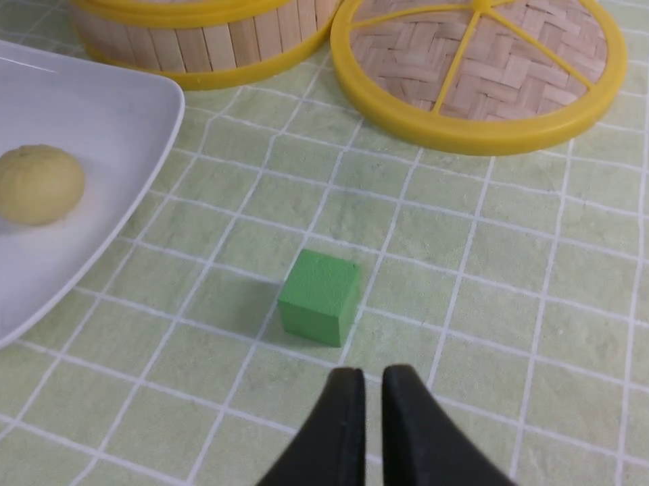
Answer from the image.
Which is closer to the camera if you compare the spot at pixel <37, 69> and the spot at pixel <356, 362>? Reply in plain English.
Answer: The spot at pixel <356, 362> is the nearer one.
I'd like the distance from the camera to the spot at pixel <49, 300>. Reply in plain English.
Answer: The depth is 34.1 centimeters.
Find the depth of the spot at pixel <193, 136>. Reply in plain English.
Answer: Its depth is about 44.6 centimeters.
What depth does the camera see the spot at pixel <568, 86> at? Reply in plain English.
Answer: I'd estimate 44.1 centimeters.
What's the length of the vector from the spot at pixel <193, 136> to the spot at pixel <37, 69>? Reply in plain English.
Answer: 13.8 centimeters or so.
